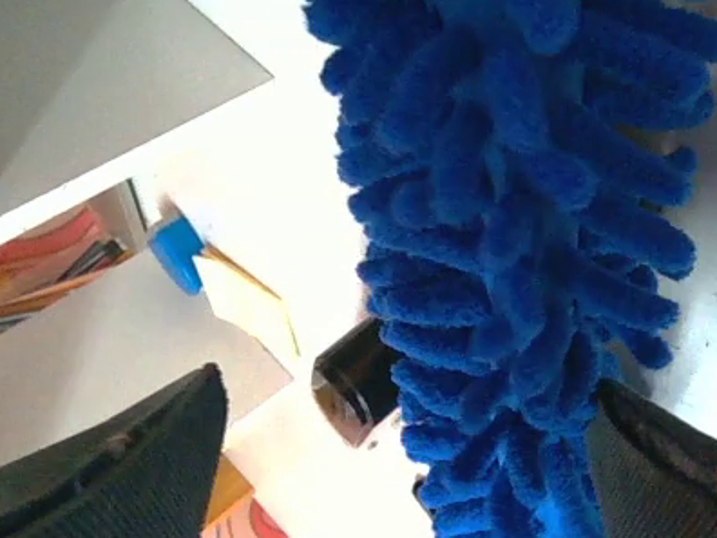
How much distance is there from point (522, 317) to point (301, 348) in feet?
1.05

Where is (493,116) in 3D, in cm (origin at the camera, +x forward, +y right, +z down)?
(10.1, 1.9, -2.1)

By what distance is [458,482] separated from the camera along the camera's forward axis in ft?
0.47

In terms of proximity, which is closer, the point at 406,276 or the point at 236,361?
the point at 406,276

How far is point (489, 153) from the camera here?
0.10 metres

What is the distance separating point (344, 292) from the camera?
325mm

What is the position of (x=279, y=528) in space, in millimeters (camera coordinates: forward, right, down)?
(963, -106, 351)

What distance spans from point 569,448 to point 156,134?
0.568 ft

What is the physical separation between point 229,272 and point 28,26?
182 mm

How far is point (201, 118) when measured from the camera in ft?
0.83

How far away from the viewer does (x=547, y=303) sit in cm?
11.4

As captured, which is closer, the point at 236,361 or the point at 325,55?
the point at 325,55

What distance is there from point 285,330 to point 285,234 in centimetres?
9.1

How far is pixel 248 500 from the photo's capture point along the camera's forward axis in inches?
39.05

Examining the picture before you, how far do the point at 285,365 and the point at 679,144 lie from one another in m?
0.35

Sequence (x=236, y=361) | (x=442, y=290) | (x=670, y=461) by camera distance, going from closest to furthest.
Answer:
(x=670, y=461) < (x=442, y=290) < (x=236, y=361)

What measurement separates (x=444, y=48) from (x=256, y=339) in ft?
1.29

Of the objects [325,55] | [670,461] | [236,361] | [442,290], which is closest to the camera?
[670,461]

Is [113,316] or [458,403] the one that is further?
[113,316]

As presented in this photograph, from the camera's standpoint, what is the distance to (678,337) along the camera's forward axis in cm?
17.2

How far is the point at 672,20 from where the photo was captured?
0.338 feet

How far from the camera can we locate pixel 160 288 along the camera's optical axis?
0.50 metres

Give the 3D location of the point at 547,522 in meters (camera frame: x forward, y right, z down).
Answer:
(0.143, 0.039, 0.052)
